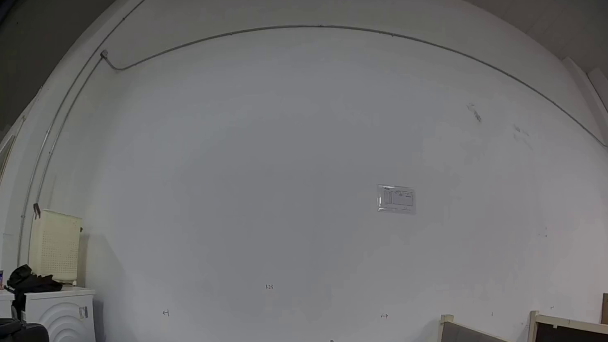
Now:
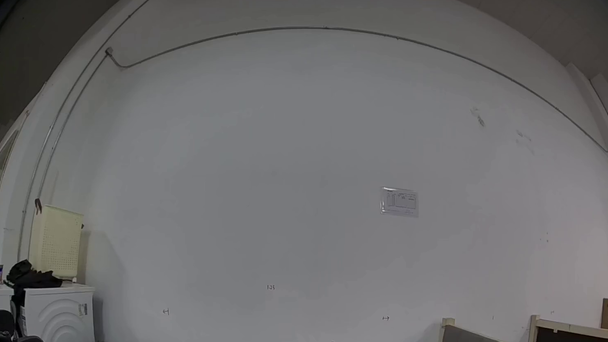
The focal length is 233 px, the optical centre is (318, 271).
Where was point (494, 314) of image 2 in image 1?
[493, 310]
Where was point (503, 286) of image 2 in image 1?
[501, 282]
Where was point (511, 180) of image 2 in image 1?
[509, 176]
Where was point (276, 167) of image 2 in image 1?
[272, 167]
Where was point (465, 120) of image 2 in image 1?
[461, 116]
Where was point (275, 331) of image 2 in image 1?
[274, 330]
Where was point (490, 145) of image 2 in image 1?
[487, 141]
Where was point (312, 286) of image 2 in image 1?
[310, 285]
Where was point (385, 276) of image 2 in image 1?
[382, 273]
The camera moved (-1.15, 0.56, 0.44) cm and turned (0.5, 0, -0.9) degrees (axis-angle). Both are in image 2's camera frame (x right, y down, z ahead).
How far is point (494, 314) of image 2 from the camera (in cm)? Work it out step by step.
Same point in image 1: (493, 310)
Lens distortion: too large to triangulate
Estimated depth ≈ 120.0 cm
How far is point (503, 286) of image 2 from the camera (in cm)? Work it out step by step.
Same point in image 1: (501, 282)
Lens distortion: too large to triangulate
Estimated depth ≈ 120.9 cm
